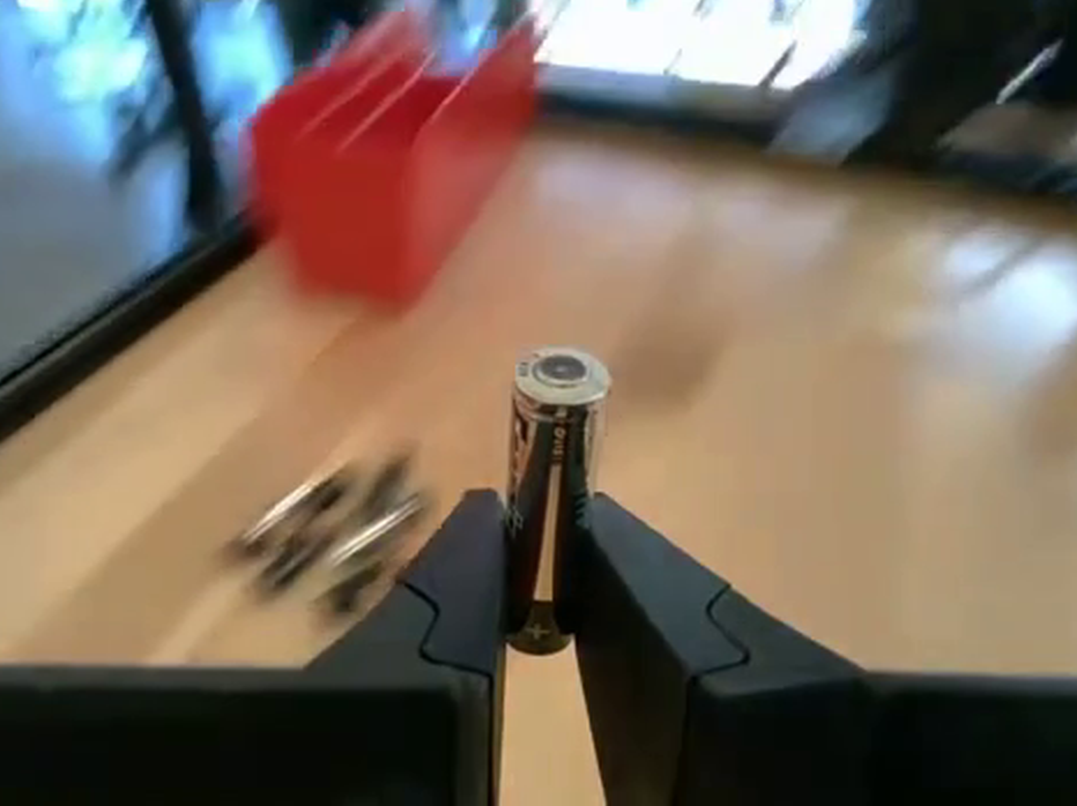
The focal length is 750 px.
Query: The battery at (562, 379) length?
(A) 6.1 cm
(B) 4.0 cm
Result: (B)
